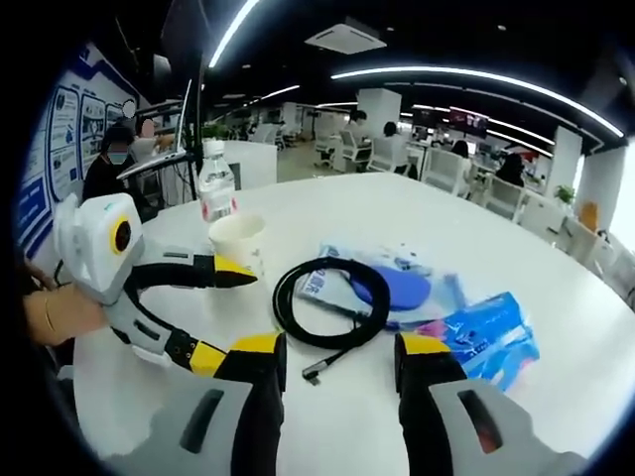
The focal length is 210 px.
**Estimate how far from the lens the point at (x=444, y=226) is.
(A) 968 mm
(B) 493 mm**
(B) 493 mm

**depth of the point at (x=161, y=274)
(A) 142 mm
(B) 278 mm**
(A) 142 mm

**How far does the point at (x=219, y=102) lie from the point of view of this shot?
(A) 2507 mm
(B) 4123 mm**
(B) 4123 mm

